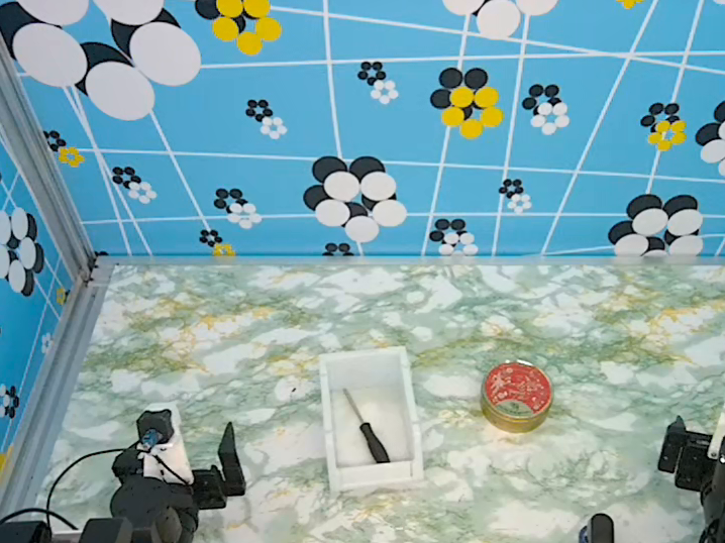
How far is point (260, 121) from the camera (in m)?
1.076
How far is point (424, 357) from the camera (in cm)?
110.7
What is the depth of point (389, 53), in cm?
99.0
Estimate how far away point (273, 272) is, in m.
1.219
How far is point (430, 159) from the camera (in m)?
1.126
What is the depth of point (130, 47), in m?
0.982
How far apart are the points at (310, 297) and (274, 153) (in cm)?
23.0
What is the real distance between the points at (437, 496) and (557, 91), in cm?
58.1
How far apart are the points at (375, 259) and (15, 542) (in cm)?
79.9
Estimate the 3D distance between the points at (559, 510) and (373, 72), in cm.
63.5
